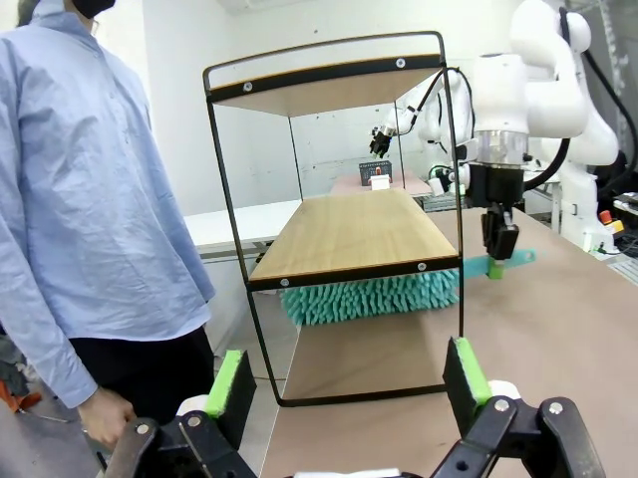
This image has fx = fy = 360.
Check whether the distance from the camera to the fluffy teal duster seen at x=369, y=297 exceeds 0.4 meters. Return a boolean. true
Which one's further back, the point at x=190, y=73 or the point at x=323, y=35? the point at x=323, y=35
What is the distance between the camera and the point at x=502, y=343 in m? approx. 0.42 meters
Please report the distance between the lens and the point at x=188, y=174. Answer in m. approx. 2.08 meters
Between the point at x=15, y=330 and the point at x=170, y=19, which is at greater depth? the point at x=170, y=19
Depth of the point at x=243, y=174 from the viewer in m? approx. 3.22 meters
Now find how far the point at x=190, y=73 is from the fluffy teal duster seen at x=369, y=297. Answer in m. approx. 2.29 meters
